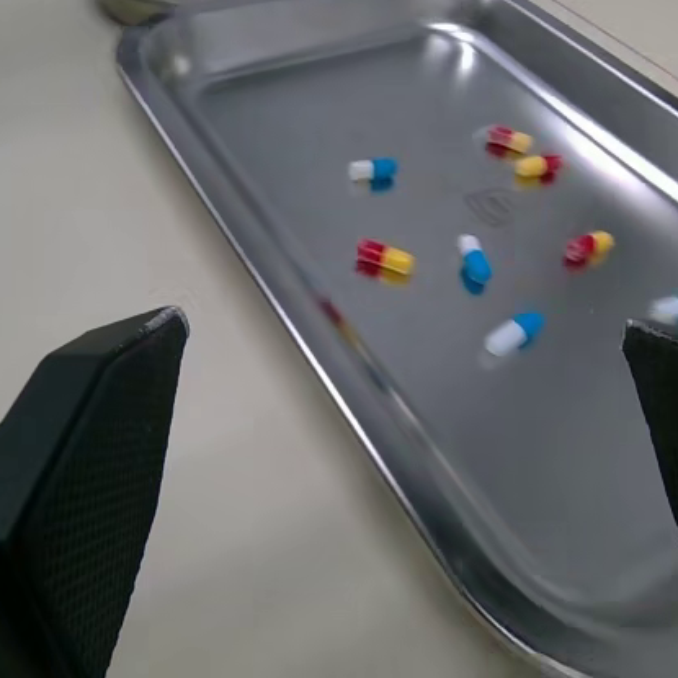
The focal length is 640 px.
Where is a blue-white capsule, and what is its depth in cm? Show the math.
Position in the image: (381, 169)
Edges: (348, 169), (396, 169)
Size in pixels = 396 − 348 = 48 px
Physical size ≈ 1.9 cm
Distance from the camera = focal length × physical size / size in pixels = 640 × 1.9 / 48 = 25.3 cm
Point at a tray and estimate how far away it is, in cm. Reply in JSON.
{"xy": [518, 463], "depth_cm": 17.5}
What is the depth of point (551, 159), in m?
0.268
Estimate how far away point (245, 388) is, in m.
0.186
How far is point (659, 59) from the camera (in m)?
0.354
